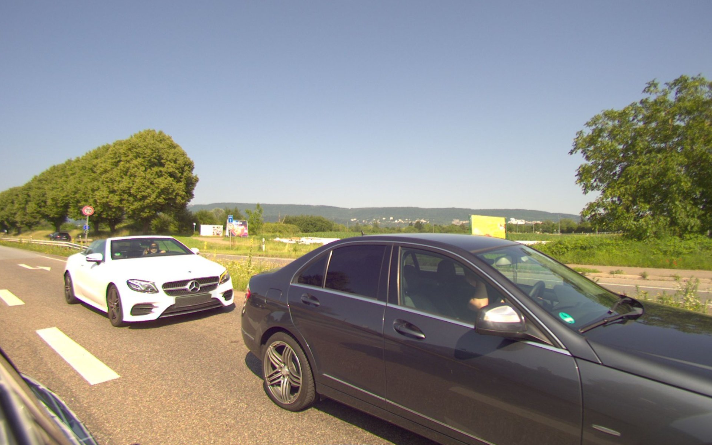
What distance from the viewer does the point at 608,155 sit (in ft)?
75.8

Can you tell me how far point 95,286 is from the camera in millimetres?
6349

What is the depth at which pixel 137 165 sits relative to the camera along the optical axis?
51122 mm

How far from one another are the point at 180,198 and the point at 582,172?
51315 mm

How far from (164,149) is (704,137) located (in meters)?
58.4

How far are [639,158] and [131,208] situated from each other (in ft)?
177

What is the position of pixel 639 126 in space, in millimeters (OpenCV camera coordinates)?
(16030, -5320, 21244)

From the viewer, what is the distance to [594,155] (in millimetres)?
24900

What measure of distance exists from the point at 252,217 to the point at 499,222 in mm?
54197

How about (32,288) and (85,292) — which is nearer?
(85,292)

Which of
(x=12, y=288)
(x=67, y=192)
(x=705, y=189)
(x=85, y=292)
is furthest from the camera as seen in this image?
(x=67, y=192)

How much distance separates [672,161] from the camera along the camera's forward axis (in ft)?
64.1

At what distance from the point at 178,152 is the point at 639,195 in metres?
55.4

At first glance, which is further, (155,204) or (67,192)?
(67,192)

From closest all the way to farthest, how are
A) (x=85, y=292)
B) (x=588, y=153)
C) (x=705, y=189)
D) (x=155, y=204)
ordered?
1. (x=85, y=292)
2. (x=705, y=189)
3. (x=588, y=153)
4. (x=155, y=204)

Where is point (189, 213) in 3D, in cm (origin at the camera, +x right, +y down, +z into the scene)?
(-3134, -173, 6935)

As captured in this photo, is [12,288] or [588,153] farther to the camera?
[588,153]

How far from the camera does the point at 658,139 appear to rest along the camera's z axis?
2388 cm

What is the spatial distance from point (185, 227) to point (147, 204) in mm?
18349

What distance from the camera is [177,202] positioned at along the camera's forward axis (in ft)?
177

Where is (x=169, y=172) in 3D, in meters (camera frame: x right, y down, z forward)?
(-26.95, -7.00, 52.94)

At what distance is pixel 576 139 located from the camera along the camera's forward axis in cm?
2474

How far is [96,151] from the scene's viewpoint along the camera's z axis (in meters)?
64.7
